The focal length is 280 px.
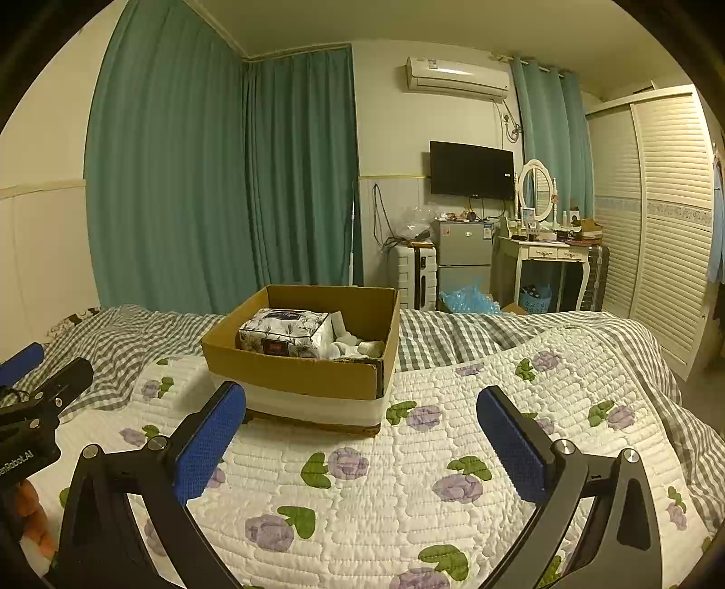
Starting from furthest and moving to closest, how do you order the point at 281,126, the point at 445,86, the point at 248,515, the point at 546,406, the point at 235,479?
the point at 281,126
the point at 445,86
the point at 546,406
the point at 235,479
the point at 248,515

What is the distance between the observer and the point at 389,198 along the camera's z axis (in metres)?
2.01

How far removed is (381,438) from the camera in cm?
29.6

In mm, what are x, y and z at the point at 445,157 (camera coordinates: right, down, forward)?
(629, -1101, 1830)

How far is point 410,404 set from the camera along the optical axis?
1.121ft

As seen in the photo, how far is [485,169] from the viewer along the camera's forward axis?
72.32 inches

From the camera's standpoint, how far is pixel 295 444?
0.929ft

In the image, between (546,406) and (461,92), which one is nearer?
(546,406)

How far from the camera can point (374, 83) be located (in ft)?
5.67

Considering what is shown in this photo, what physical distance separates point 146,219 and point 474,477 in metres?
1.41

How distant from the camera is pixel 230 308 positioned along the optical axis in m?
1.76

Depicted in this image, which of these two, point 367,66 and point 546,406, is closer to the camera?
point 546,406

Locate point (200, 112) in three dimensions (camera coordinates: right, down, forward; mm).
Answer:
(-978, -1162, 1177)

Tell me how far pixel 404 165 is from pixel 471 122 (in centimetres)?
70.3

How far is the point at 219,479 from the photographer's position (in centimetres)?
22.6

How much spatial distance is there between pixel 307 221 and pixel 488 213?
1.45 metres

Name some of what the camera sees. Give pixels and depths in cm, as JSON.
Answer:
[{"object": "floral pack", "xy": [283, 338], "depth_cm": 34.4}, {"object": "quilt", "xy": [362, 489], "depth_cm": 23.0}, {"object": "cardboard box", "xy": [298, 362], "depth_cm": 25.7}]

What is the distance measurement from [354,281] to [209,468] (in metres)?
2.17
